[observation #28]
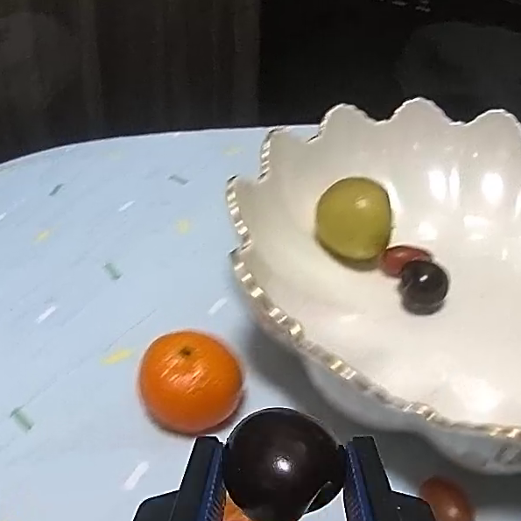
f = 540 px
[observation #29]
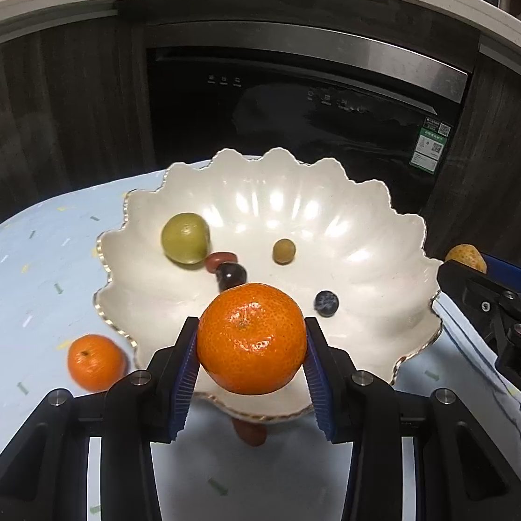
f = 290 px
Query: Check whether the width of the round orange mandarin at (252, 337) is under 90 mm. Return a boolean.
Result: true
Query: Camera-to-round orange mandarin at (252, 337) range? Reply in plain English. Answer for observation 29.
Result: Around 94 mm.
